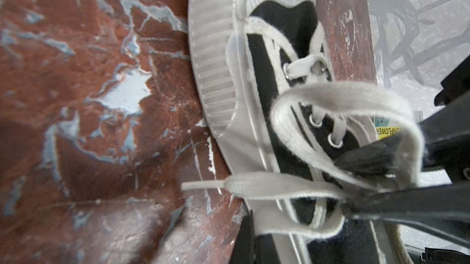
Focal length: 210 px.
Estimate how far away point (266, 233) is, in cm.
8.0
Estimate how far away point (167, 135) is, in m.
0.098
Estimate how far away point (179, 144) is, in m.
0.102
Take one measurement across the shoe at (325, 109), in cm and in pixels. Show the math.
True size ~ 8.7 cm
Endpoints: (202, 105), (412, 112)
Size in pixels = sqrt((412 - 202)**2 + (112 - 105)**2) = 210 px
